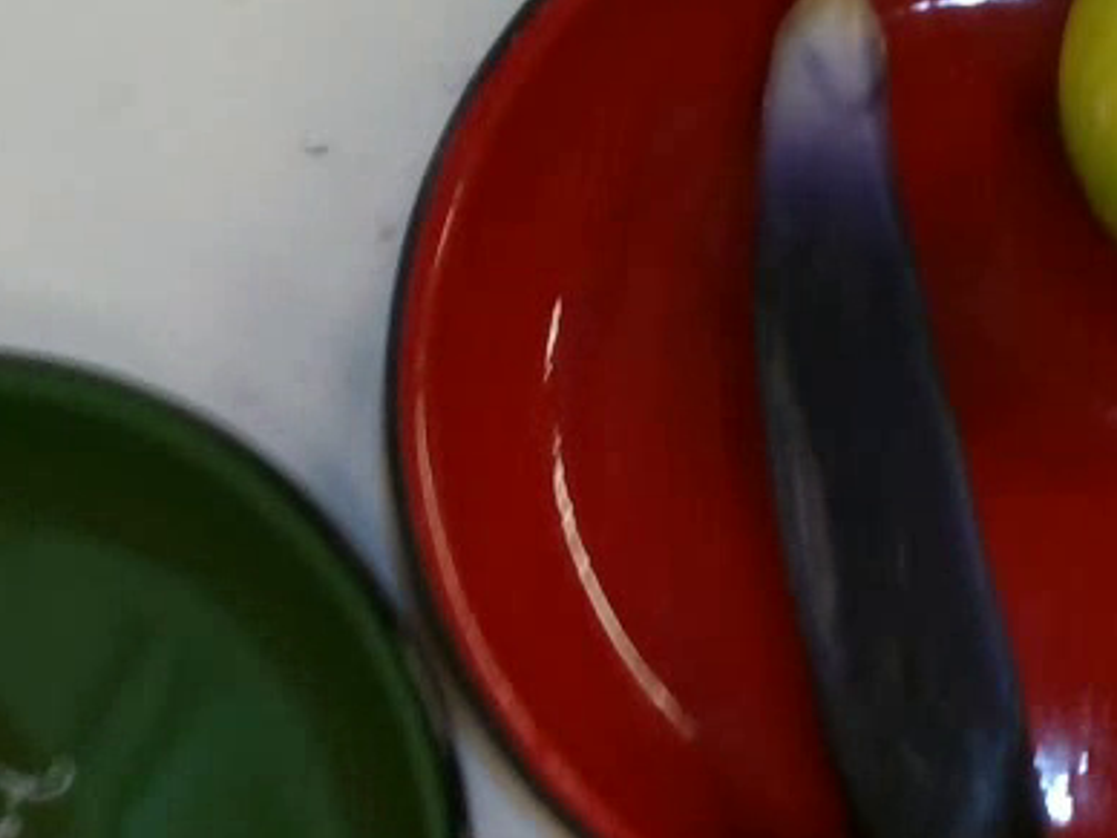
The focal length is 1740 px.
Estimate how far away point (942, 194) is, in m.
0.37
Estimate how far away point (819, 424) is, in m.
0.32
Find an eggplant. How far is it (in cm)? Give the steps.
Pixel: (905, 634)
Opposite edges: (771, 473), (957, 434)
Span in pixels = √((957 - 771)² + (473 - 434)²) = 190 px
Physical span ≈ 3.4 cm
Distance = focal length × physical span / span in pixels = 1740 × 3.4 / 190 = 31.1 cm
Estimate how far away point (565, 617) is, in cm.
35.0
